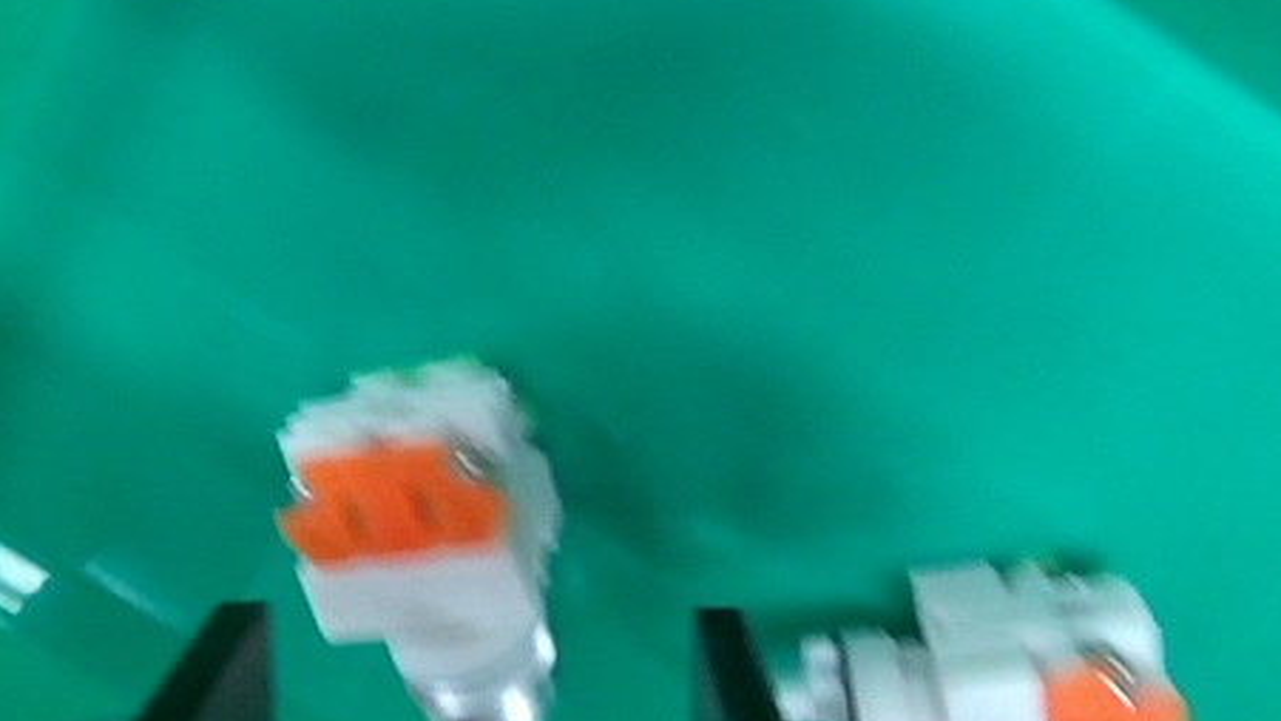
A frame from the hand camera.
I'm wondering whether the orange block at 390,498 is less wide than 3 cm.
Yes

